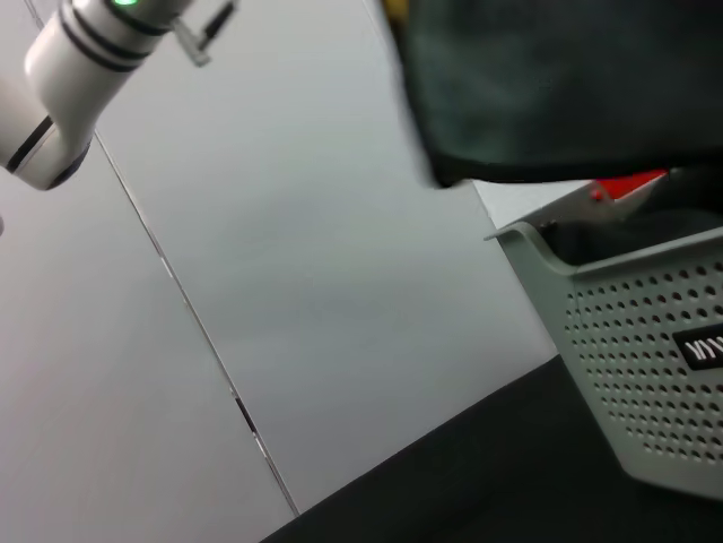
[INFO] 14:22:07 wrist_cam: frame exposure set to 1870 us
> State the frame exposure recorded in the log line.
1870 us
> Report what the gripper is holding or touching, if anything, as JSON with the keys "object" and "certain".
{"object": "possibly the dark, blurry item at the top of the view", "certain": false}
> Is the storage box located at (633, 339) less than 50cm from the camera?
Yes.
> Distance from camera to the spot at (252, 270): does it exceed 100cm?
No.
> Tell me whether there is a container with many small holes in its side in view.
Yes, there is.
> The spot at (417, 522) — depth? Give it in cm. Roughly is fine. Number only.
59
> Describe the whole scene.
The view is tilted, showing a grey perforated basket on a black surface at the right, with a large dark, blurry object above it. Behind them are pale panels with a narrow seam running between them. Part of a white robot arm with black bands and a green light shows at the upper left.
